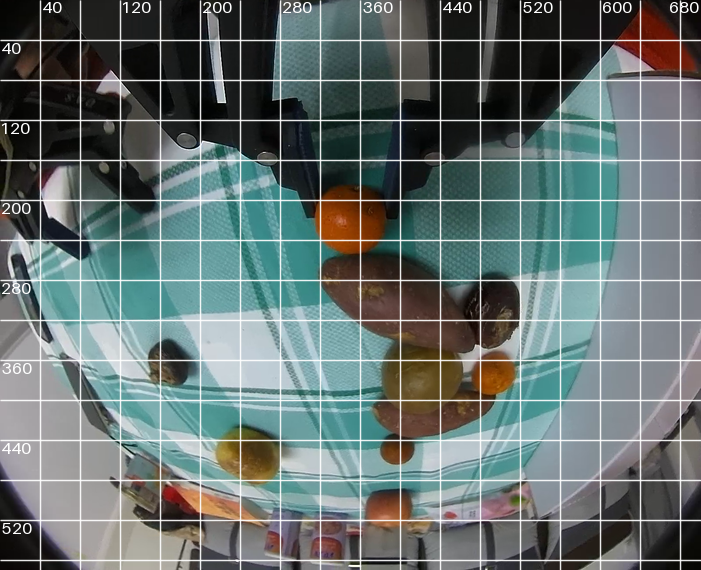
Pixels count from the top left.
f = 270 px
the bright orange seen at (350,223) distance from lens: 10.5 cm
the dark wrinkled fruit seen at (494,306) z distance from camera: 12.9 cm
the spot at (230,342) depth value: 17.8 cm
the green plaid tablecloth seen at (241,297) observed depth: 15.9 cm
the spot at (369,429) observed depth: 21.6 cm
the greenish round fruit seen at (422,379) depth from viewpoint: 13.2 cm
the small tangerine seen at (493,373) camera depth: 15.8 cm
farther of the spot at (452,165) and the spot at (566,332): The spot at (566,332)
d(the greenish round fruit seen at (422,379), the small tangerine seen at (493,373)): 6.6 cm
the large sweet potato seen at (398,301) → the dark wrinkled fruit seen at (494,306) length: 5.6 cm
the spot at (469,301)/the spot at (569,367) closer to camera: The spot at (469,301)
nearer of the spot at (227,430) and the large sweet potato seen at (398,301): The large sweet potato seen at (398,301)
